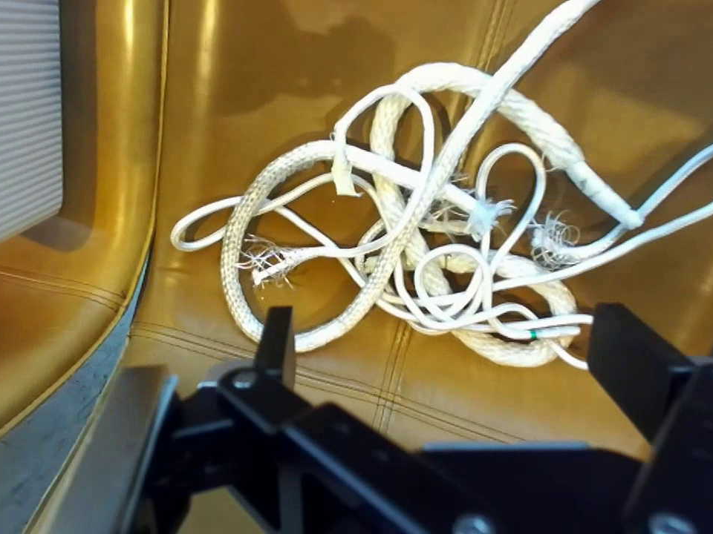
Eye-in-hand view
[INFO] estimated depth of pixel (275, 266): 17.0 inches
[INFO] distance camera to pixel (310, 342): 17.2 inches
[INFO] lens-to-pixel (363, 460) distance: 3.3 inches
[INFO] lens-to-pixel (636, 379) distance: 5.3 inches
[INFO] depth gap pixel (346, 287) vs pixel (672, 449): 13.6 inches
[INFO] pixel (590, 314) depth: 15.8 inches
